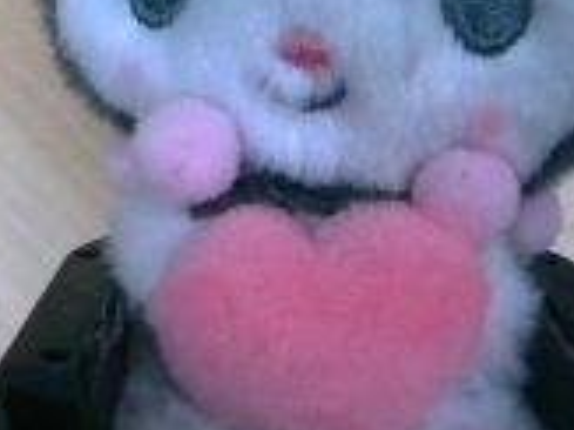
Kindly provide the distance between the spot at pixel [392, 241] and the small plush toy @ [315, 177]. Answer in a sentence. The small plush toy @ [315, 177] lies at a distance from the spot at pixel [392, 241] of about 1.0 cm.
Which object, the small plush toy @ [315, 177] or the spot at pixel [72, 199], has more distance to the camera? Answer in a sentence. In terms of distance to the camera, between the small plush toy @ [315, 177] and the spot at pixel [72, 199] the larger belongs to the spot at pixel [72, 199].
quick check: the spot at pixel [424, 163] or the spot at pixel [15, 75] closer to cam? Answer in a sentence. In this photo, of the spot at pixel [424, 163] and the spot at pixel [15, 75], the one closer to the camera is the spot at pixel [424, 163].
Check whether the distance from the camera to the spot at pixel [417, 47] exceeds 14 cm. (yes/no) no
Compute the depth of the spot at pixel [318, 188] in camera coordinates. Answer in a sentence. The spot at pixel [318, 188] has a depth from the camera of 6.8 cm.
